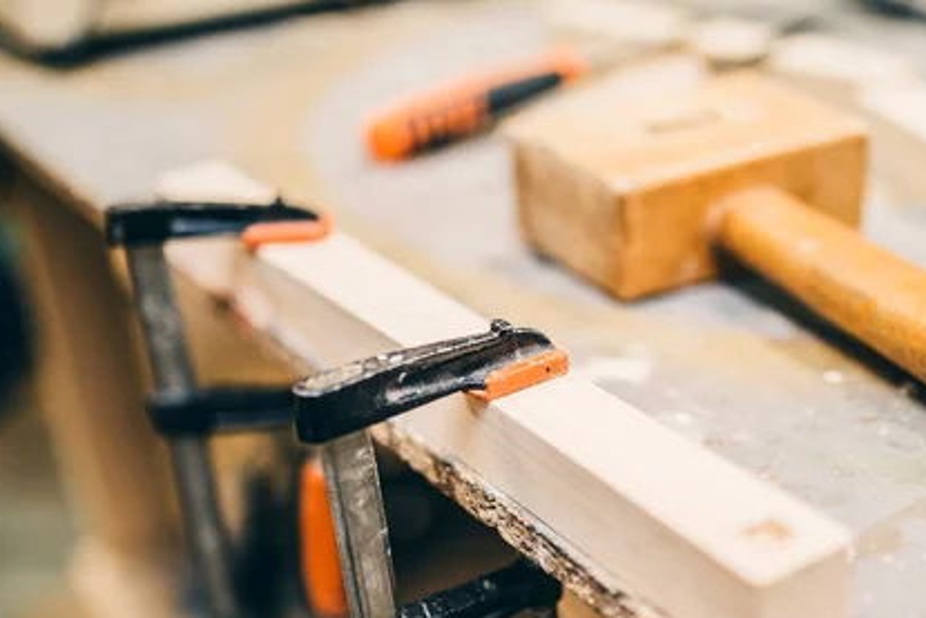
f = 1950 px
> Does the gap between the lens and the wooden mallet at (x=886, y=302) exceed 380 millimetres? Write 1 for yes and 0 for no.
1
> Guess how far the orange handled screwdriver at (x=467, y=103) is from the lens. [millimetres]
1004 millimetres.
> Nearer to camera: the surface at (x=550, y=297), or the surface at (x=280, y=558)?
The surface at (x=550, y=297).
